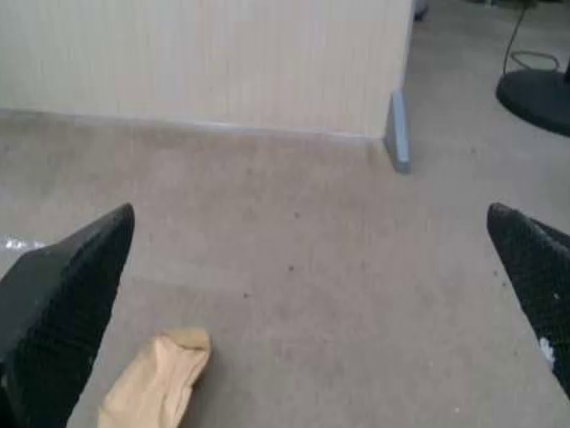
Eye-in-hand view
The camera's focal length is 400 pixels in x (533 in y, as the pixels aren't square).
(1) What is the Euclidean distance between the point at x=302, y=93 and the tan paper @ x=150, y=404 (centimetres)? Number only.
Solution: 75.1
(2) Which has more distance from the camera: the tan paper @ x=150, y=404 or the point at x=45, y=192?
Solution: point at x=45, y=192
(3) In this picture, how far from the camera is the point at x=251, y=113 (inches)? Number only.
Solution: 43.6
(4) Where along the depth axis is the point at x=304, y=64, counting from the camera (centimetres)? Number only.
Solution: 103.7
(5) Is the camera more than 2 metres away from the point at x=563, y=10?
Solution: Yes.
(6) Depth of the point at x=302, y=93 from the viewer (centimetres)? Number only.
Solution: 107.5
